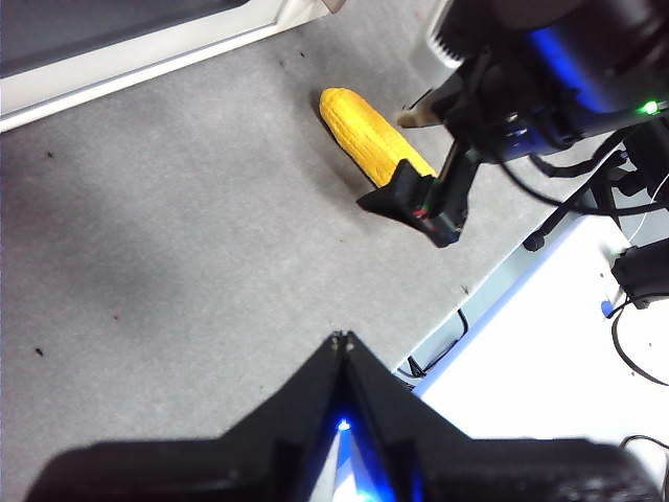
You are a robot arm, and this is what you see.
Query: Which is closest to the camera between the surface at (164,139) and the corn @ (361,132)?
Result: The surface at (164,139).
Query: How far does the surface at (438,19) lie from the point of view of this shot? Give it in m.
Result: Approx. 0.250 m.
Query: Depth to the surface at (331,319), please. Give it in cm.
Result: Approx. 35.1 cm.
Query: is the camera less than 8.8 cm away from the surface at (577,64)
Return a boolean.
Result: False
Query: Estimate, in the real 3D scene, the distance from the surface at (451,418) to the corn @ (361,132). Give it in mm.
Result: Approx. 238 mm.
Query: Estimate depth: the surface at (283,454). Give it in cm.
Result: Approx. 6.2 cm.
